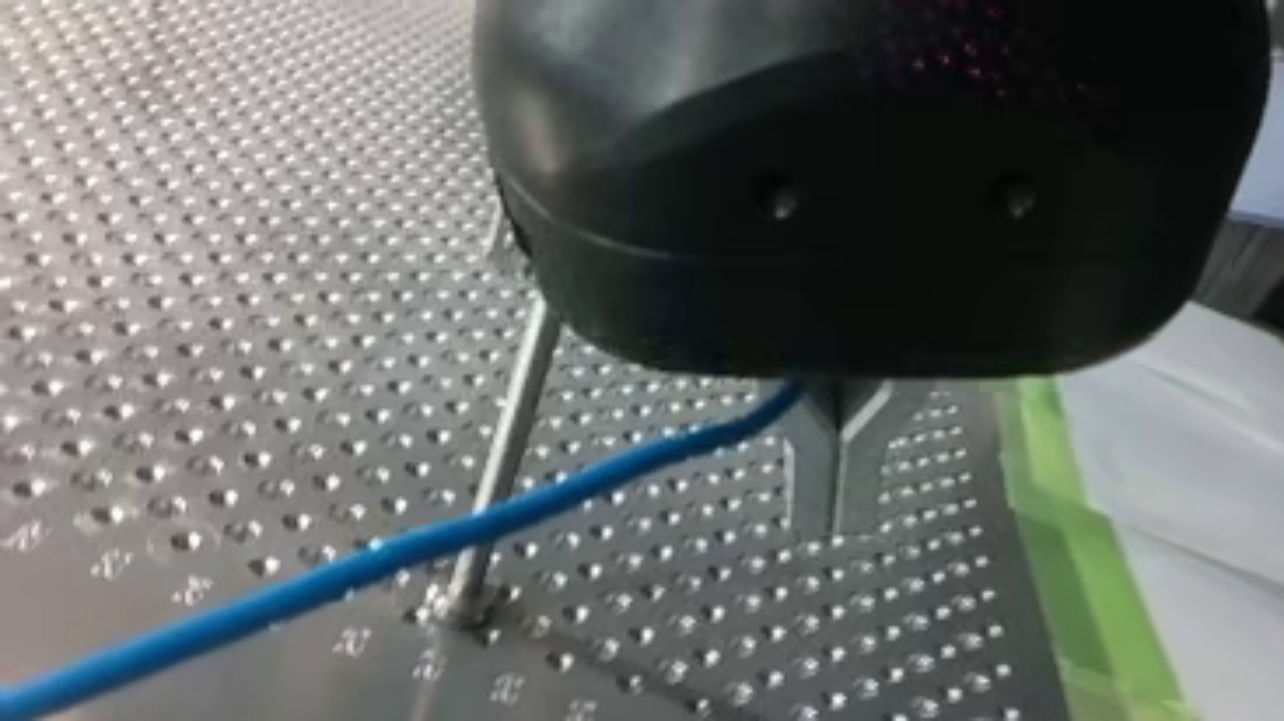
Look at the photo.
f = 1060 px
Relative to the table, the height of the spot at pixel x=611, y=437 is 0 millimetres.
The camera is 206 millimetres above the table.
